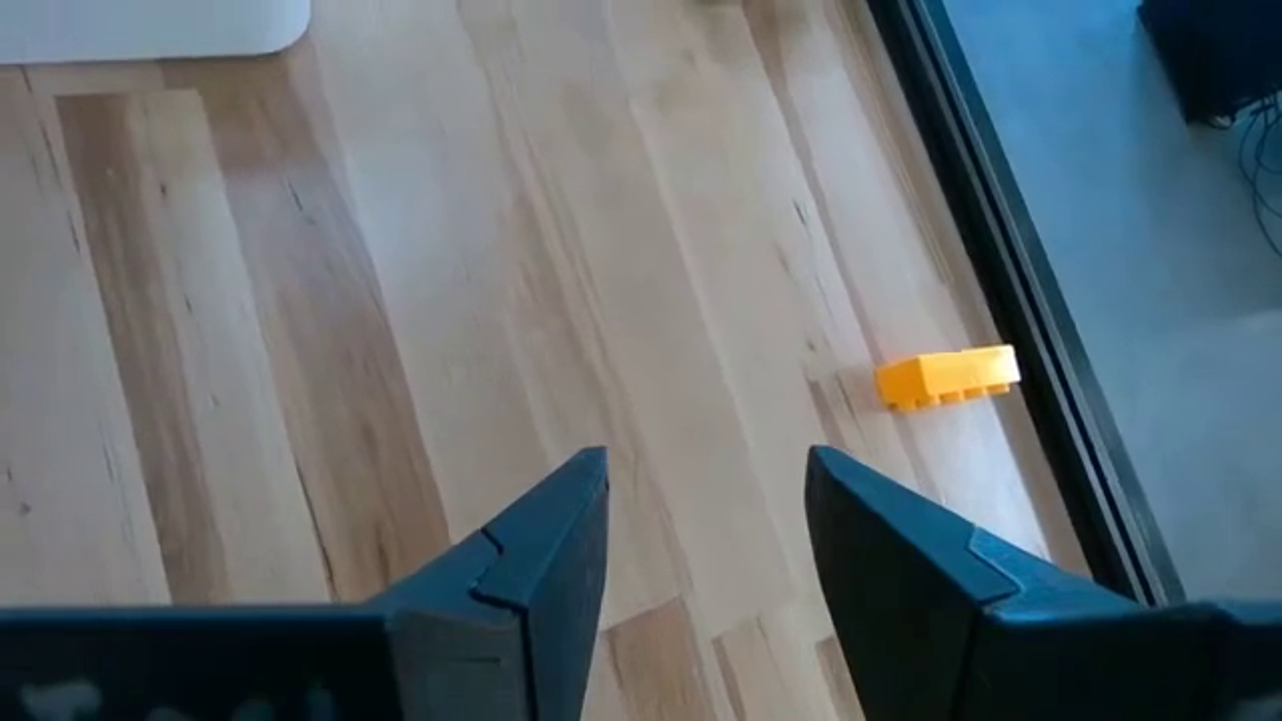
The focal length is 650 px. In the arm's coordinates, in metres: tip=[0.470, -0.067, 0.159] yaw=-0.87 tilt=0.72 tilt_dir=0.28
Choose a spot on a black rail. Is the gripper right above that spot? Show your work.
Black rail: at (1002, 241)
Where the gripper would land: (539, 517)
Offset right in the image ≈ 0.254 m
Offset up in the image ≈ 0.157 m
Image right, in the arm's axes = (cos(yaw), sin(yaw)) = (cos(-0.87), sin(-0.87)) = (0.645, -0.764)
Image up, in the arm's axes = (-sin(yaw), cos(yaw)) = (0.764, 0.645)
Move = offset right × image right + offset up × image up = 0.254 × (0.645, -0.764) + 0.157 × (0.764, 0.645) = (0.284, -0.093) m
Goal = tip + move = (0.470, -0.067) + (0.284, -0.093) = (0.754, -0.160) m
Length of the move = √(0.284² + (-0.093)²) = 0.299 m
Lined up (within 0.02 m)? 0.299 ≥ 0.02, so no
